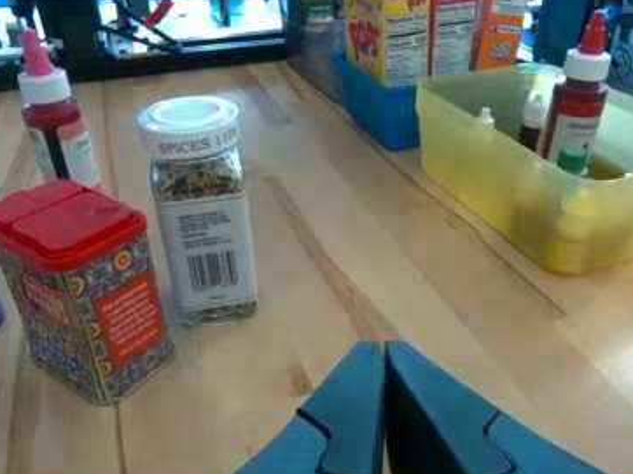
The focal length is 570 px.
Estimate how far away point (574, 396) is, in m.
0.261
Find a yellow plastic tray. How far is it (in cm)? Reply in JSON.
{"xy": [584, 224], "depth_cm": 31.2}
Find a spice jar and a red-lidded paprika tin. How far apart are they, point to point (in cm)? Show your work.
Spice jar: pixel (189, 123), depth ≈ 24.4 cm
Red-lidded paprika tin: pixel (60, 231), depth ≈ 22.3 cm
Offset in the image plane ≈ 6.6 cm
Depth offset = 24.4 - 22.3 = 2.1 cm
Straight-line distance = sqrt(offset in the image plane^2 + depth offset^2) = sqrt(6.6^2 + 2.1^2) = 6.9 cm
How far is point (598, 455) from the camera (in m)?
0.235
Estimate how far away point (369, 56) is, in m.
0.457
